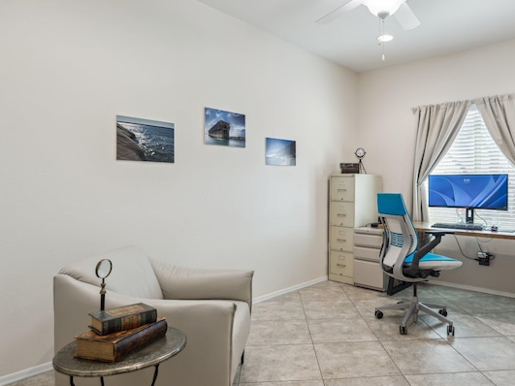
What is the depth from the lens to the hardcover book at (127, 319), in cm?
139.0
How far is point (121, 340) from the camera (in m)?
1.294
